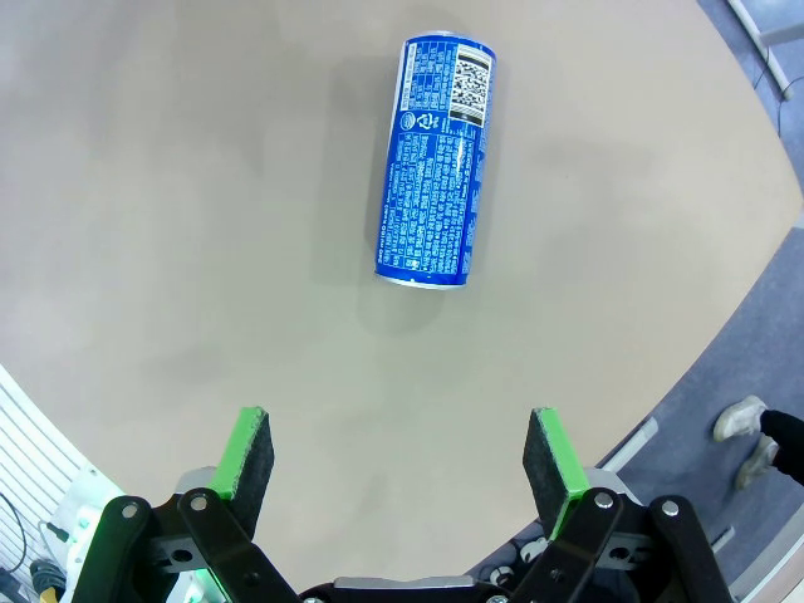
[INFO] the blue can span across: 2 inches
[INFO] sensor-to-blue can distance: 8 inches
